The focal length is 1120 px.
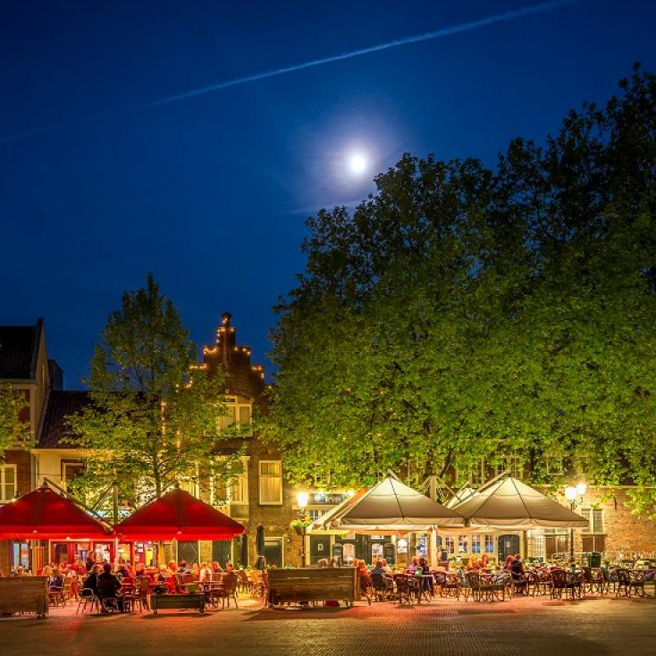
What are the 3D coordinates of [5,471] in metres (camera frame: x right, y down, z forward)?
(-14.96, 6.66, 51.79)

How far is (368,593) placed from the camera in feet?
99.6

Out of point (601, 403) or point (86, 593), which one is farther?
point (601, 403)

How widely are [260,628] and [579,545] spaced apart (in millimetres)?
34694

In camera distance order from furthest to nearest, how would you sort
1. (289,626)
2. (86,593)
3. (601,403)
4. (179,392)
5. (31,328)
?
(31,328) > (179,392) > (601,403) > (86,593) > (289,626)

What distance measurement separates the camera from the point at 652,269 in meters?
34.7

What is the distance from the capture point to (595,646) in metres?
18.6

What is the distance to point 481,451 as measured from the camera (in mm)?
36442

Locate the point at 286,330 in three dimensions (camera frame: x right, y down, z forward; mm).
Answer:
(-1569, 84, 42238)

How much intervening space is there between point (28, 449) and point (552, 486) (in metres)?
21.4

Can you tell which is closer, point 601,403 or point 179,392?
point 601,403

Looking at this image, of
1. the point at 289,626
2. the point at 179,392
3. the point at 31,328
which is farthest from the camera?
the point at 31,328

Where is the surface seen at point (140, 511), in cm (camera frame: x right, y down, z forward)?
(-500, 490, 2980)

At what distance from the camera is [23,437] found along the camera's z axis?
43.3 meters

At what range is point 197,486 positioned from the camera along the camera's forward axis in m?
48.5

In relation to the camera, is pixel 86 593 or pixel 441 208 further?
pixel 441 208

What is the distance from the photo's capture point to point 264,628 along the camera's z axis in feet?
76.3

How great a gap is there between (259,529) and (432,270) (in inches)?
626

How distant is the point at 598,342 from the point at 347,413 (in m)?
8.67

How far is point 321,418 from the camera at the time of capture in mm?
38148

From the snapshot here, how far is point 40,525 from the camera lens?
30123 mm

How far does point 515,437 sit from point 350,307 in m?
7.27

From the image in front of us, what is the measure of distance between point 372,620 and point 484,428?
42.3 feet
